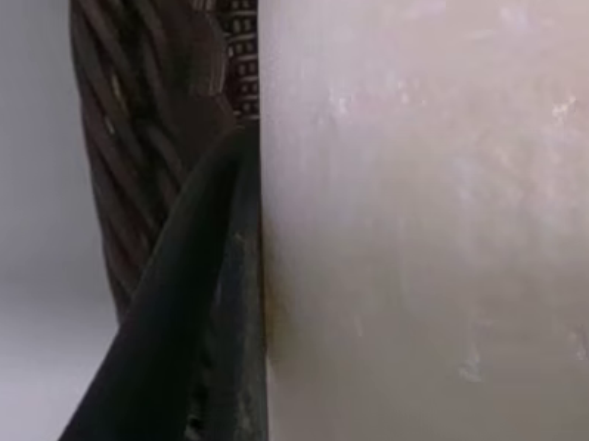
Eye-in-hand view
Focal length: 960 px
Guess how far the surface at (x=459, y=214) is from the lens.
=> Depth: 107 mm.
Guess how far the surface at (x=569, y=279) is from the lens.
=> Depth: 106 mm.
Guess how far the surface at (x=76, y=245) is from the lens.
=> Depth: 263 mm.
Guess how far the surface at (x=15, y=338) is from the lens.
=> Depth: 259 mm.
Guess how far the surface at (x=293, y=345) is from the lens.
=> Depth: 115 mm.
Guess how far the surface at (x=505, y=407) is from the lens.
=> Depth: 109 mm.
